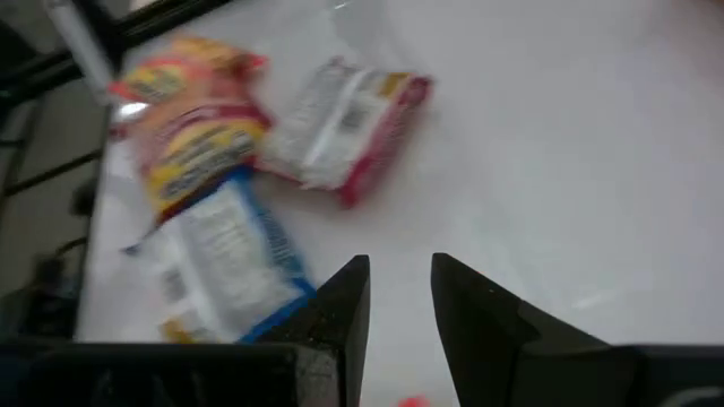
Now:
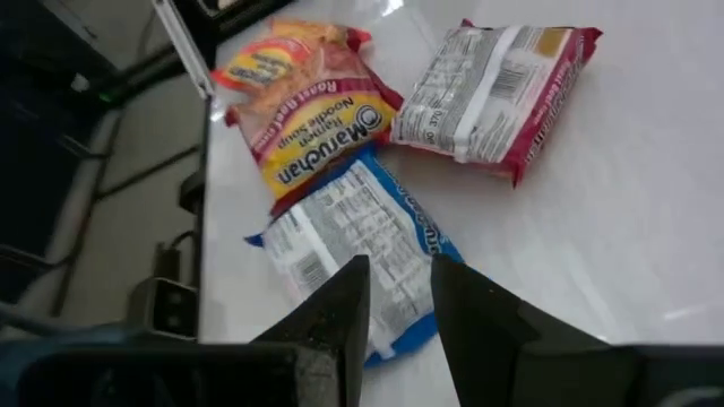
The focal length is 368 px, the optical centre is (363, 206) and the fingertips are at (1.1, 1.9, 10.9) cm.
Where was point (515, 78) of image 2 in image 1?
[357, 116]
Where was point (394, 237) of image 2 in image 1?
[245, 252]
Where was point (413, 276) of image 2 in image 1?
[254, 286]
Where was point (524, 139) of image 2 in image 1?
[357, 170]
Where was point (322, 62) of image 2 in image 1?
[209, 86]
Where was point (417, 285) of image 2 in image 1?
[257, 293]
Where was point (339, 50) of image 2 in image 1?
[225, 76]
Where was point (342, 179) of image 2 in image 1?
[209, 199]
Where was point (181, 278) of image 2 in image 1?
[61, 288]
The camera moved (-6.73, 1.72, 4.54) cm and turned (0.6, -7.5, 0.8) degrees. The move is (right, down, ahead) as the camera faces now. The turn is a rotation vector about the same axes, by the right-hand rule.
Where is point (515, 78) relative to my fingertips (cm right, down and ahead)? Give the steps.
Same point in image 1: (357, 116)
Lens distortion: small
Without the rotation = (357, 116) rotated by (-0.6, 7.5, -0.8) degrees = (404, 119)
Parallax in x = 404 - 515 = -111 px
Pixels from centre = 404 - 363 = 41 px
Depth = (focal length · move right - pixels from centre · move ahead) / parallax = (368 · (-6.73) - 41 · 4.54) / (-111) = (-2476.64 - 186.14) / (-111) = -2662.78 / (-111) = 24.0 cm
Right of the camera = (x - centre x) · depth / focal length = (515 - 363) · 24.0 / 368 = 9.9 cm
Down from the camera = (y - centre y) · depth / focal length = (78 - 206) · 24.0 / 368 = -8.3 cm
Offset = (right, down, depth) - fingertips = (9.9, -8.3, 24.0) - (1.1, 1.9, 10.9) = (8.8, -10.2, 13.1) cm
Is that point where the fingertips would close? no
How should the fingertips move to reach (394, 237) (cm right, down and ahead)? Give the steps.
Same point in image 1: (245, 252)
Lens distortion: small
Without the rotation = (245, 252) rotated by (-0.6, 7.5, -0.8) degrees = (297, 256)
Parallax in x = 297 - 394 = -97 px
Pixels from centre = 297 - 363 = -66 px
Depth = (focal length · move right - pixels from centre · move ahead) / parallax = (368 · (-6.73) - (-66) · 4.54) / (-97) = (-2476.64 - (-299.64)) / (-97) = -2177 / (-97) = 22.4 cm
Right of the camera = (x - centre x) · depth / focal length = (394 - 363) · 22.4 / 368 = 1.9 cm
Down from the camera = (y - centre y) · depth / focal length = (237 - 206) · 22.4 / 368 = 1.9 cm
Offset = (right, down, depth) - fingertips = (1.9, 1.9, 22.4) - (1.1, 1.9, 10.9) = (0.8, 0.0, 11.5) cm
Is that point where the fingertips would close? no
